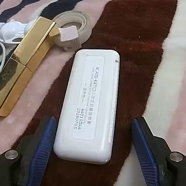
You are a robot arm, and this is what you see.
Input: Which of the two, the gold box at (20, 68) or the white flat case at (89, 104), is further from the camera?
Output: That would be the gold box.
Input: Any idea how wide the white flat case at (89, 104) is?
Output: It's about 0.035m across.
